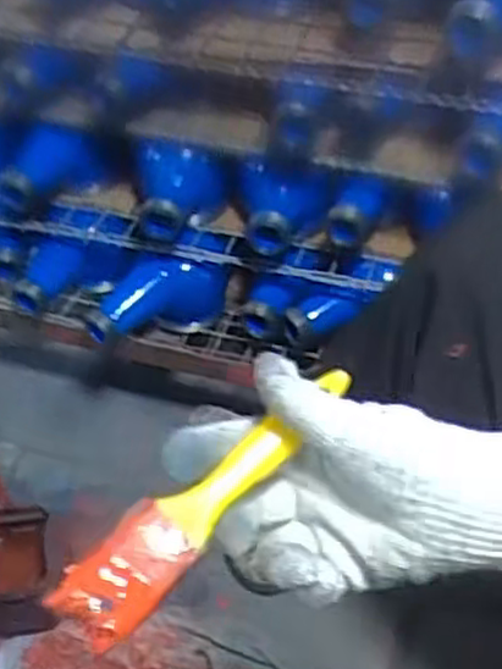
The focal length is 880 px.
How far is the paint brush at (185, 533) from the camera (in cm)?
41.5
